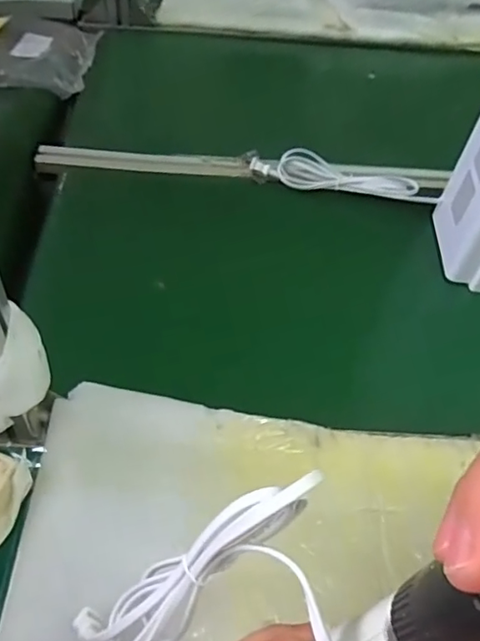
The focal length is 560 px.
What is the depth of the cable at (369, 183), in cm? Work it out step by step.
Edge pixels: (245, 155), (437, 203)
Real span ≈ 27.3 cm
Span in pixels = √((437 - 245)² + (203 - 155)²) = 198 px
Distance = focal length × real span / span in pixels = 560 × 27.3 / 198 = 77.2 cm
